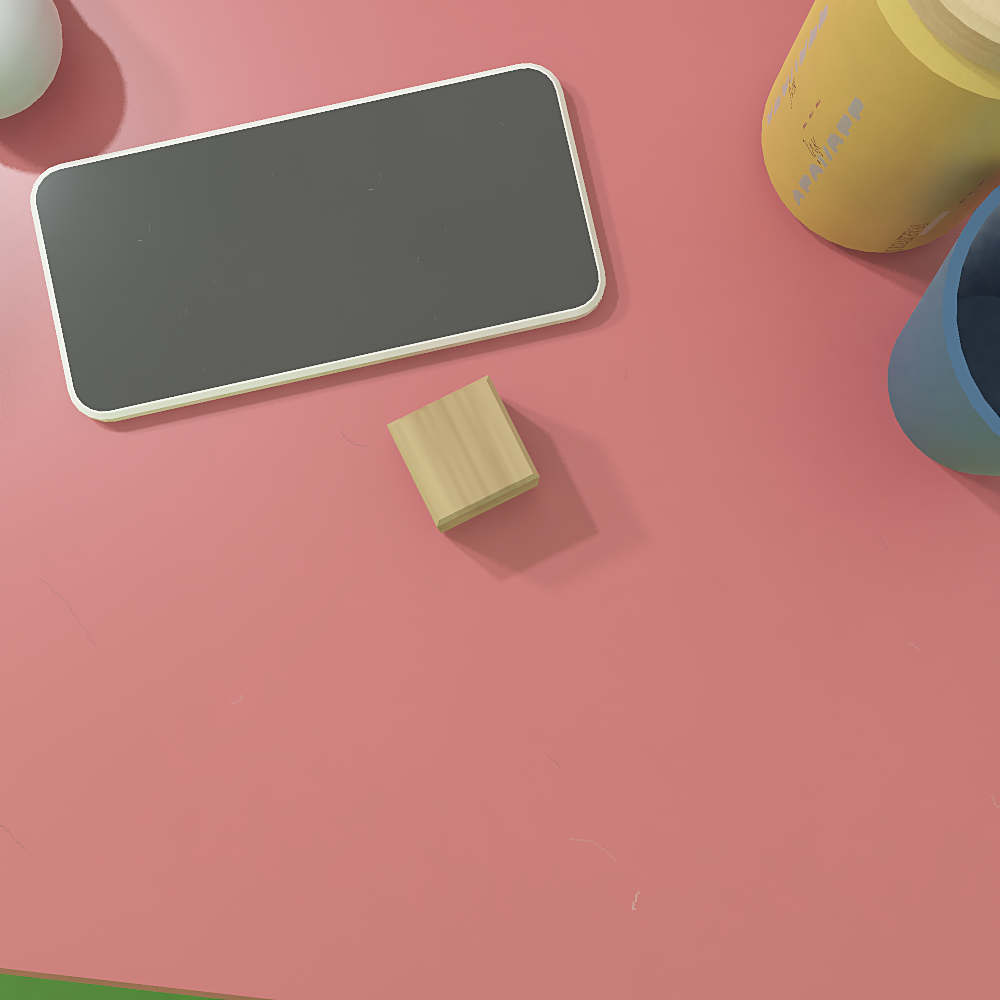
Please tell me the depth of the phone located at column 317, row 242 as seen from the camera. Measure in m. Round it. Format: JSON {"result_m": 0.43}
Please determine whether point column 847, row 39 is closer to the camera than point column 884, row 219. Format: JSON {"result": true}
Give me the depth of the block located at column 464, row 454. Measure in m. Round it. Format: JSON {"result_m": 0.40}
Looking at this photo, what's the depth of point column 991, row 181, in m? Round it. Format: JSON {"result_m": 0.37}
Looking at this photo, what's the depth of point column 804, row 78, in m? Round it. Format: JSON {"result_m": 0.37}
